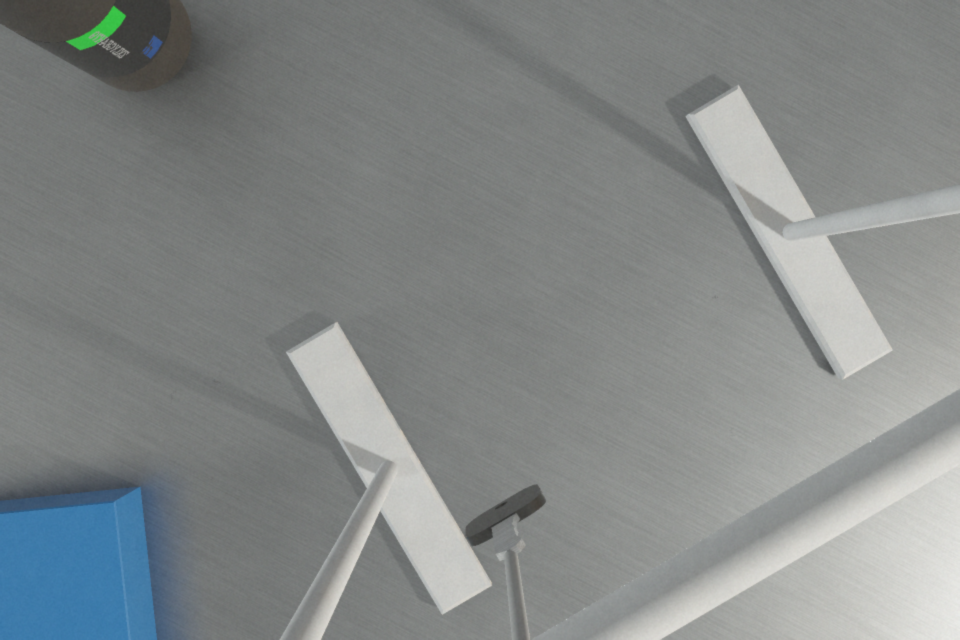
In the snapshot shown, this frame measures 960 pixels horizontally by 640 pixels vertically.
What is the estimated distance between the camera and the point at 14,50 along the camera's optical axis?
0.587 metres

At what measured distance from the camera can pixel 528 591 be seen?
1.949 feet

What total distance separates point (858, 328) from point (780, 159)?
0.317 feet

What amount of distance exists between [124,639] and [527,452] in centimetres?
22.3

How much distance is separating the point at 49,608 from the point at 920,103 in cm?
51.6

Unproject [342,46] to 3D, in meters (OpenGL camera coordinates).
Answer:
(-0.072, 0.144, -0.587)

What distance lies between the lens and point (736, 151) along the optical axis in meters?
0.577

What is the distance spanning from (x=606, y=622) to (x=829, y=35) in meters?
0.492

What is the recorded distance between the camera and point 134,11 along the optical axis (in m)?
0.496

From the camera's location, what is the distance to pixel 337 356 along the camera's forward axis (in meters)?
0.579

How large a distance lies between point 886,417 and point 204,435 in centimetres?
36.2

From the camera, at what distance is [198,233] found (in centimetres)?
59.0

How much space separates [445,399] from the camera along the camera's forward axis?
1.941 feet

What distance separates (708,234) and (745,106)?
0.225 feet

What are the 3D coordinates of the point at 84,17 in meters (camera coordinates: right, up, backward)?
(-0.162, 0.124, -0.458)

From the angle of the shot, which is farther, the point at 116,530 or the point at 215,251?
the point at 215,251

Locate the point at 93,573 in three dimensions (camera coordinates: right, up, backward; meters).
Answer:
(-0.191, -0.125, -0.551)

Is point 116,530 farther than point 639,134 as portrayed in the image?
No

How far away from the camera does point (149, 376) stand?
59.1cm

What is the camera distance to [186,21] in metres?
0.578
